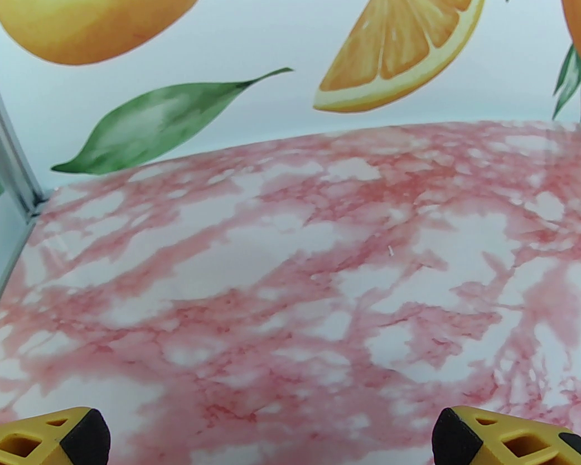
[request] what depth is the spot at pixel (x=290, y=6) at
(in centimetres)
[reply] 33.7 cm.
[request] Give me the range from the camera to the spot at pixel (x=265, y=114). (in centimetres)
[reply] 41.1 cm.
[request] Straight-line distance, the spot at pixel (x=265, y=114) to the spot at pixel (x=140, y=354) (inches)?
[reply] 11.7 in.
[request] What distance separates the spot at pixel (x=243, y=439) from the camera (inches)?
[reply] 6.6 in.
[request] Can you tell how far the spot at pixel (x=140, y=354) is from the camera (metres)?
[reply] 0.210 m.
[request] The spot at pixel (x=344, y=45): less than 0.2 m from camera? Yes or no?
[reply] No.
